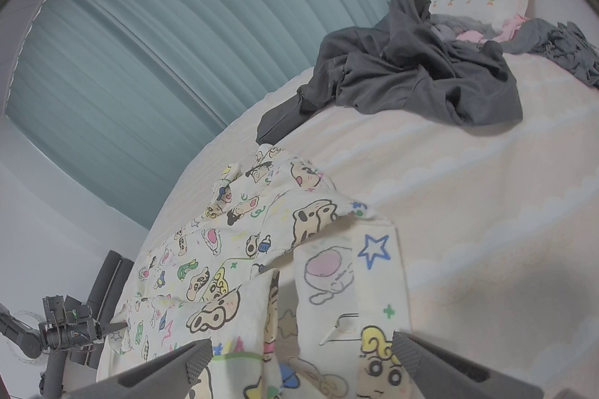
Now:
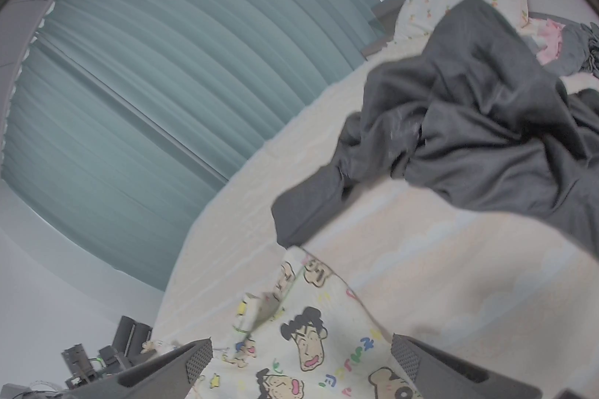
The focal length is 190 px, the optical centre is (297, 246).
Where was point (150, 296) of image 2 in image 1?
[138, 234]
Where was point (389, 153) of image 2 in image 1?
[329, 84]
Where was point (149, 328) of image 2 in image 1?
[133, 262]
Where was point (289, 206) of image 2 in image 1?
[268, 118]
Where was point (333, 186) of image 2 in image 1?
[295, 104]
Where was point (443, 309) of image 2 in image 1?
[333, 149]
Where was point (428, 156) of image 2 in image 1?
[347, 84]
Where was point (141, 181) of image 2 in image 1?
[145, 119]
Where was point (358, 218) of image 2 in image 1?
[308, 125]
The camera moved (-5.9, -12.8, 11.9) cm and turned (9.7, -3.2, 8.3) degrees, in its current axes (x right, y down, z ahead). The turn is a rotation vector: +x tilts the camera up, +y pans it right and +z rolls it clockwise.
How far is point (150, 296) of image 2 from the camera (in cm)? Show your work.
Same point in image 1: (138, 234)
Lens distortion: too large to triangulate
Depth ≈ 185.8 cm
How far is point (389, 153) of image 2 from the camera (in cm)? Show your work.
Same point in image 1: (329, 84)
Lens distortion: too large to triangulate
Depth ≈ 16.2 cm
